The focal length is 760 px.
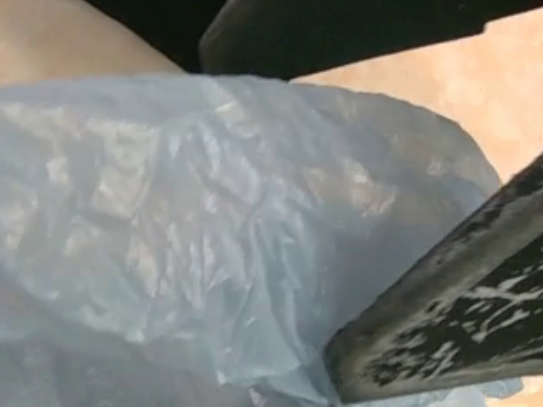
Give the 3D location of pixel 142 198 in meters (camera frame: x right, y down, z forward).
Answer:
(-0.021, -0.001, 0.126)

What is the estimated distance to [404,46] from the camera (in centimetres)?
16.5

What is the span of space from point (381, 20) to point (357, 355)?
0.08 metres

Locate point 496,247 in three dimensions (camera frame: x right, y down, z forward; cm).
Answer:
(2.7, 0.5, 8.8)

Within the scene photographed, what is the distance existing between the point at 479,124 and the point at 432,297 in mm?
423

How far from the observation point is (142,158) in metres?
0.13

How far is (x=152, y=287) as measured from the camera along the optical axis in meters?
0.12

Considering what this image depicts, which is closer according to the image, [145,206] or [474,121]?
[145,206]

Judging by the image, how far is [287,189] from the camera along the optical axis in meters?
0.13

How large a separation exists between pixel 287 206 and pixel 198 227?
0.049 ft

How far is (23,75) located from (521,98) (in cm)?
32.0

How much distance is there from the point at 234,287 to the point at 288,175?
0.02m

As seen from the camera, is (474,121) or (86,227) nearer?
(86,227)

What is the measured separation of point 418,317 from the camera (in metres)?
0.09

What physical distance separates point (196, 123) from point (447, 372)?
58mm

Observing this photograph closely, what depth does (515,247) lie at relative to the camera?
0.09 meters

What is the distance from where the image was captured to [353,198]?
12.7cm

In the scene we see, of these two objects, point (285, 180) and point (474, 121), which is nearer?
point (285, 180)

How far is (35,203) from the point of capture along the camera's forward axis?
126 millimetres

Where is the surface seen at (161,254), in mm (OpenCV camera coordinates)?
(-18, 8, 124)

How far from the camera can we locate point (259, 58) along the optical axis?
0.16 m
